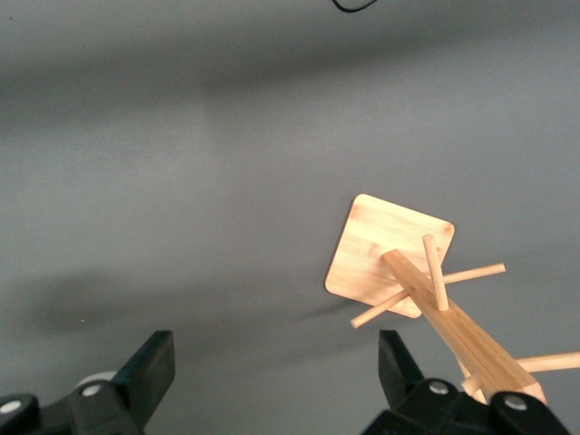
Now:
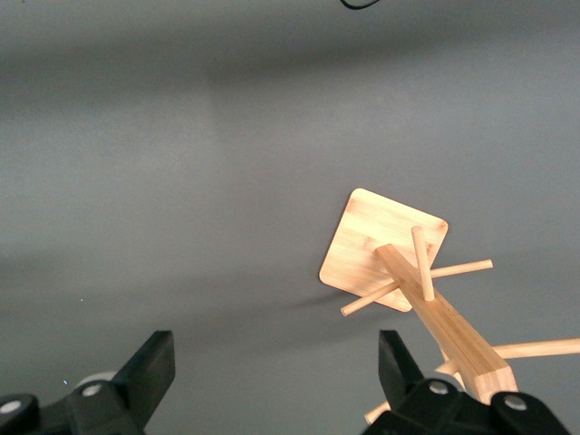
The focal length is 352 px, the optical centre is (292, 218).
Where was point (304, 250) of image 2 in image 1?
[309, 259]
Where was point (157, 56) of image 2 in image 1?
[150, 68]
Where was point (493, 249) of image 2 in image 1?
[503, 251]
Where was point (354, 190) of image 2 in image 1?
[357, 196]
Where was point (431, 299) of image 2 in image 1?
[446, 309]
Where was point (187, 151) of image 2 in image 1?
[184, 164]
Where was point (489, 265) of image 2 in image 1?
[502, 269]
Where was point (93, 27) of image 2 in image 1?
[84, 42]
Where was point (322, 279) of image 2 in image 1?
[327, 288]
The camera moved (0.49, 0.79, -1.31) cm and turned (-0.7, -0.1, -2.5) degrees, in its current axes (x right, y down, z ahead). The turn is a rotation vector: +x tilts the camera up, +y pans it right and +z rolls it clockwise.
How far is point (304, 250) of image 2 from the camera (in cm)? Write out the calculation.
In image 1: (309, 259)
Lens distortion: small
Without the rotation = (309, 259) rotated by (0.7, 0.1, 2.5) degrees = (308, 255)
Parallax in y = 255 - 250 = 5 px, too small to triangulate
Depth by eye ≈ 56.3 cm
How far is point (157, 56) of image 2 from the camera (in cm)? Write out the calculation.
In image 1: (150, 68)
Lens distortion: small
Without the rotation = (150, 68) rotated by (0.7, 0.1, 2.5) degrees = (157, 57)
Parallax in y = 57 - 56 = 1 px, too small to triangulate
Depth by eye ≈ 52.6 cm
